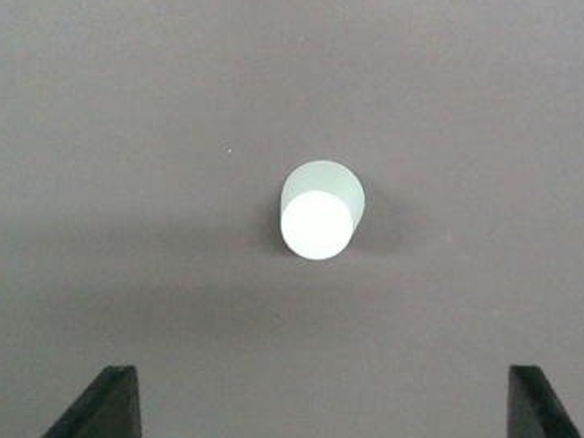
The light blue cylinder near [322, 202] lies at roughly 47.3 centimetres from the camera.
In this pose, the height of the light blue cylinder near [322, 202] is 10.4 centimetres.
